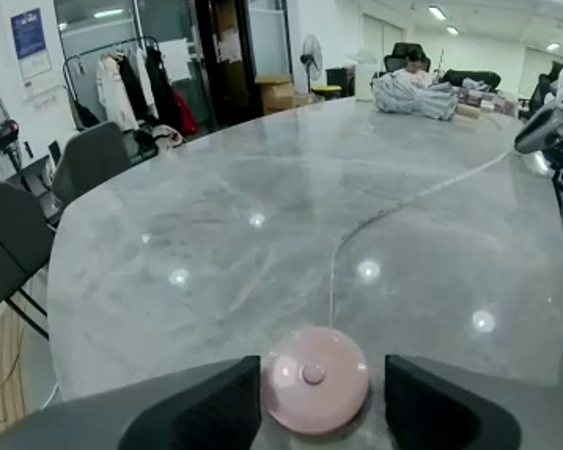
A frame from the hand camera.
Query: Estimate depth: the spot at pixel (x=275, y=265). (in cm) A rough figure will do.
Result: approx. 17 centimeters
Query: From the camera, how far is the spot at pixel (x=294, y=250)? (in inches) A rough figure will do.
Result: approx. 7 inches
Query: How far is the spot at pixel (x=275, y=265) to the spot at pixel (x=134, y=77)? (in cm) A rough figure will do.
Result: approx. 275 centimeters
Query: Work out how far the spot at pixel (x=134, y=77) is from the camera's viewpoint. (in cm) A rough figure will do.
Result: approx. 199 centimeters
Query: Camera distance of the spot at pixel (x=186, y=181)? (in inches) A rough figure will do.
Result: approx. 13 inches
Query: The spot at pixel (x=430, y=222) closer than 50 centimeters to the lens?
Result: yes
